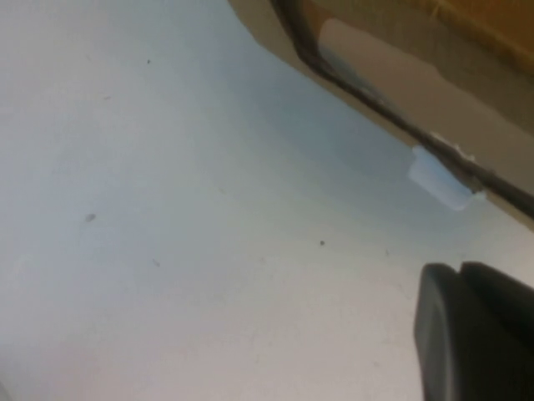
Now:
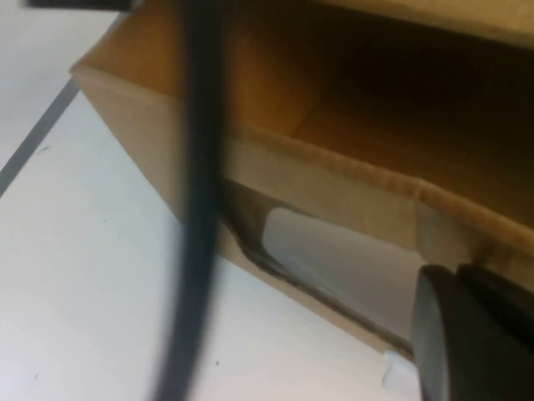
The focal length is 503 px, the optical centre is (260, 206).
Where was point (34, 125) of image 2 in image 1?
out of view
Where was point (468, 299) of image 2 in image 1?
on the gripper
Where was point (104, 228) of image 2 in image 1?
out of view
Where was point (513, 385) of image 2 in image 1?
on the gripper
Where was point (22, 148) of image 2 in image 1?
out of view
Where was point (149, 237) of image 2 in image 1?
out of view
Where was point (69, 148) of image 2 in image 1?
out of view
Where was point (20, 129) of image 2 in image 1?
out of view
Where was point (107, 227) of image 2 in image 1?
out of view
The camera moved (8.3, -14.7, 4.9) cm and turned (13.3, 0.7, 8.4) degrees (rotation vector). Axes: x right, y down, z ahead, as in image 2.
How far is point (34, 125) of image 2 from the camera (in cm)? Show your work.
In image 1: out of view, so can't triangulate
Depth by eye ≈ 67.3 cm
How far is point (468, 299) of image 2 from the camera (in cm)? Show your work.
In image 1: it moves with the camera, so can't triangulate
Depth by eye ≈ 9.4 cm
